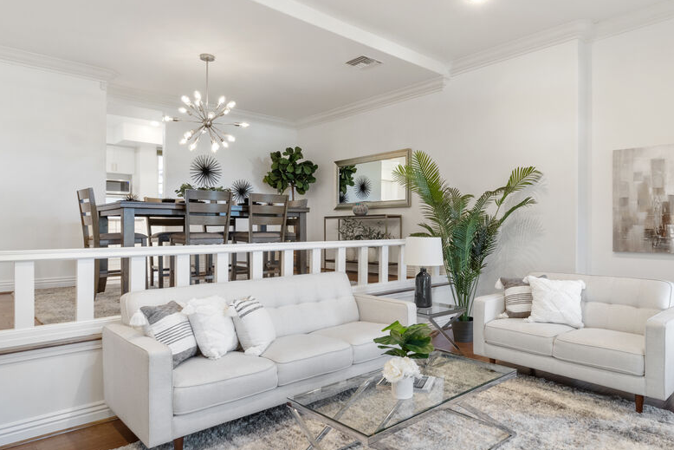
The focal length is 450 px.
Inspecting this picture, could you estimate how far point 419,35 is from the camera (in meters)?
4.32

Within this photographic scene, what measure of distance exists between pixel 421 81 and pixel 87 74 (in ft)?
12.3

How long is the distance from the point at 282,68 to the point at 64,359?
3566mm

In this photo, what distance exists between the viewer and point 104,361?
2.53 meters

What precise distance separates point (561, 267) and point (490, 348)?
1.34 meters

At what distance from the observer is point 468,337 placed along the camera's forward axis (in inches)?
163

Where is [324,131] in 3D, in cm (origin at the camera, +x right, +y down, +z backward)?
(-17, -144, -705)

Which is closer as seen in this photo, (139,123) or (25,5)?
(25,5)

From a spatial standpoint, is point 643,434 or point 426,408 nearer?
point 426,408

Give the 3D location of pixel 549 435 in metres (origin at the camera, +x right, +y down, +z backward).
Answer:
(1.08, 1.07, -2.22)

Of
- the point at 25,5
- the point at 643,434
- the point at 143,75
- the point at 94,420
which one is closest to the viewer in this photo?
the point at 643,434

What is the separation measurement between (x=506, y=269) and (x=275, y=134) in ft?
14.5

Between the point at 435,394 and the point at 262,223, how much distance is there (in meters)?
2.91

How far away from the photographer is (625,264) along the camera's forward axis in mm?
3709

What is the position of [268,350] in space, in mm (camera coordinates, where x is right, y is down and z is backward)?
(-368, 697, -2559)

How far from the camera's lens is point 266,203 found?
434 cm

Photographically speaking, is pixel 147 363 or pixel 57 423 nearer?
pixel 147 363

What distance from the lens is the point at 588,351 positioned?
8.60ft

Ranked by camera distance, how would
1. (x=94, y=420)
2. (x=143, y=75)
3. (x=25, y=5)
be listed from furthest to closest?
1. (x=143, y=75)
2. (x=25, y=5)
3. (x=94, y=420)

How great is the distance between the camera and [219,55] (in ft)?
15.4

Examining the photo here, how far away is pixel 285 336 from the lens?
2.86 meters

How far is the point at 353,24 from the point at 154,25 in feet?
5.62

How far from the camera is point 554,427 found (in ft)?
7.56
